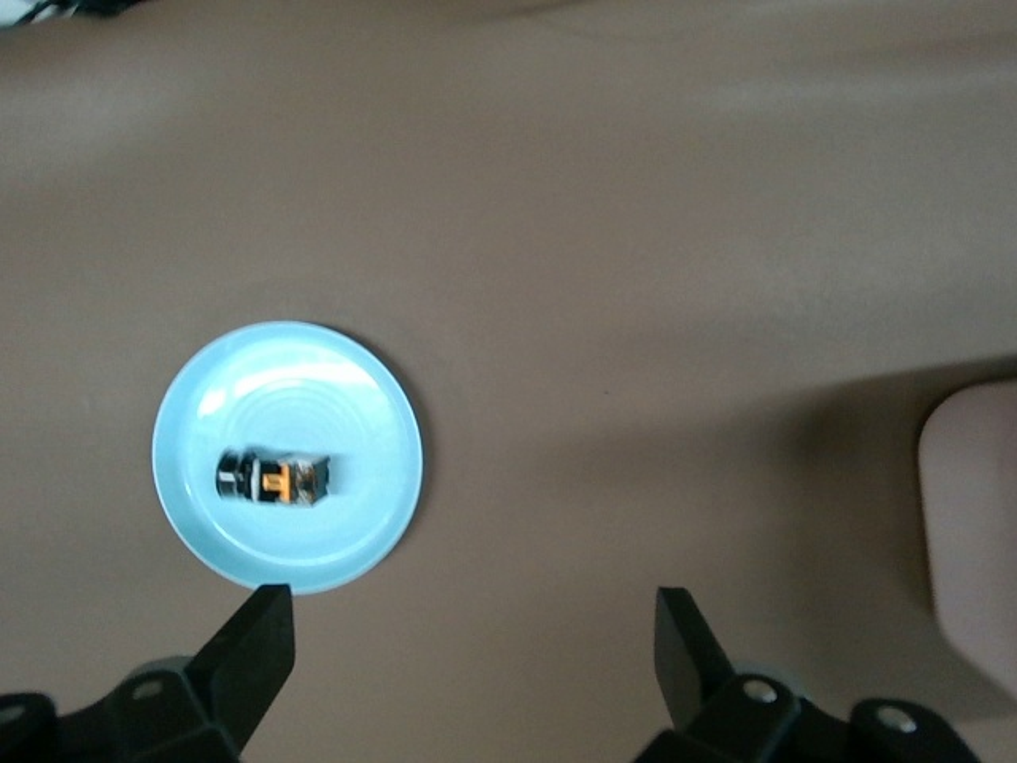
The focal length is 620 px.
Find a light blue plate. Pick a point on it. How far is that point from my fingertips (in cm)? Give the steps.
Where the fingertips would meet: pixel (474, 621), depth ≈ 16.4 cm
Light blue plate: pixel (294, 388), depth ≈ 42.7 cm
Ahead = object depth - fingertip depth = 42.7 - 16.4 = 26.3 cm
Right of the fingertips ≈ -14.2 cm
Down from the fingertips ≈ -6.2 cm
Distance = √(ahead² + right² + down²) = √(26.3² + (-14.2)² + (-6.2)²) = 30.5 cm
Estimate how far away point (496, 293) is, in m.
0.428
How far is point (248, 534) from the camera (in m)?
0.435
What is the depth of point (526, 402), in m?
0.432
